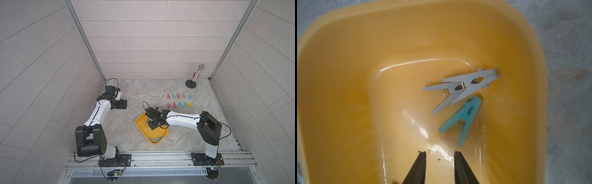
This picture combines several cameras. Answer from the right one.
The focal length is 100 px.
How far is the grey clothespin at [461, 86] from where the picture was taken? -> 11.3 centimetres
How far is the teal clothespin at [462, 117] from where the picture was taken? -> 11.8 centimetres
How far is the surface at [389, 46] from where the picture was taken? -> 9.8 centimetres
How far is the surface at [420, 93] from where the picture was taken? -> 12.5 centimetres
How far is the surface at [367, 104] from where the picture was taken? -> 12.8 centimetres
